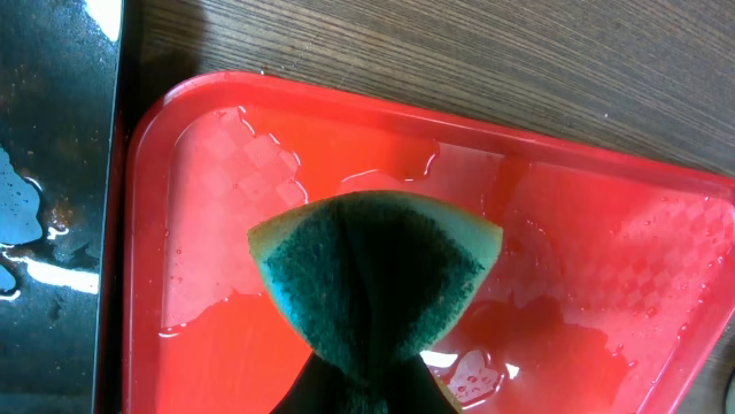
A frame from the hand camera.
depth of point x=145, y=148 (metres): 0.167
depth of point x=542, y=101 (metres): 0.203
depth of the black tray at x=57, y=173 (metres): 0.164
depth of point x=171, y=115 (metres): 0.164
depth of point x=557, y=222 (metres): 0.232
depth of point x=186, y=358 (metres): 0.208
